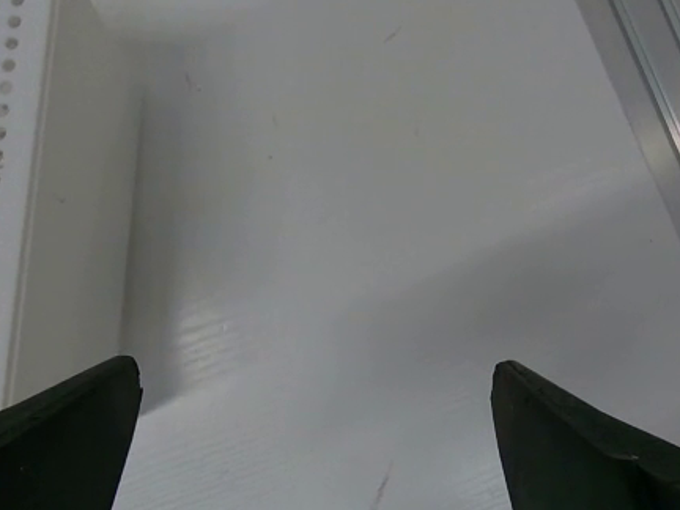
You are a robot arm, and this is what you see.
Operator: Can you estimate how far point (345, 331) is from point (8, 184)?
(a) 40.0cm
(b) 84.4cm
(c) 19.0cm
Robot: c
Operator: Can you estimate how far point (96, 128) is from point (395, 162)?
(a) 26.1cm
(b) 16.3cm
Robot: b
Operator: Can you estimate how far point (188, 244) is from point (170, 139)?
(a) 2.5cm
(b) 4.0cm
(c) 6.2cm
Robot: c
Operator: Estimate depth: point (395, 162).
(a) 10.2cm
(b) 5.4cm
(c) 19.2cm
(d) 36.4cm
Robot: d
Operator: What is the distance between the camera and point (96, 128)?
(a) 29.5cm
(b) 55.0cm
Robot: a
Operator: What's the camera's distance to point (488, 279)?
(a) 70.3cm
(b) 35.9cm
Robot: b
Operator: Say the depth of point (345, 331).
(a) 16.9cm
(b) 8.1cm
(c) 35.4cm
Robot: c
